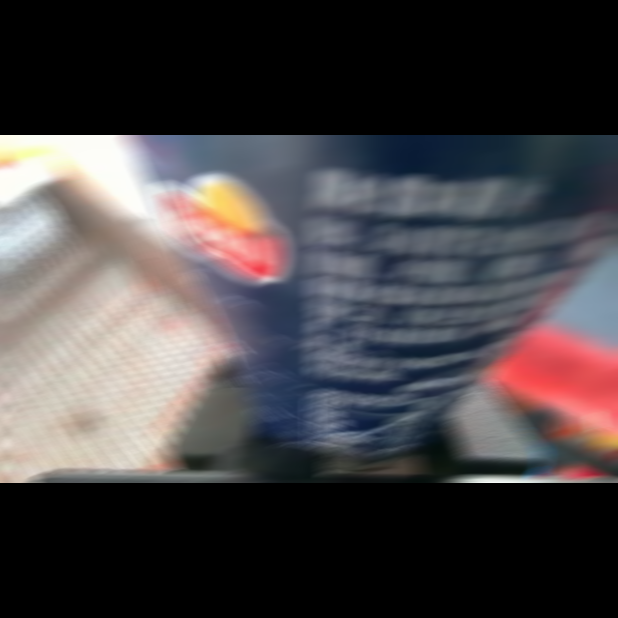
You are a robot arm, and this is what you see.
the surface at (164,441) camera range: 29.9 centimetres.
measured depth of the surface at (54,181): 39.7 centimetres.
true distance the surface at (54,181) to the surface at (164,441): 35.9 centimetres.
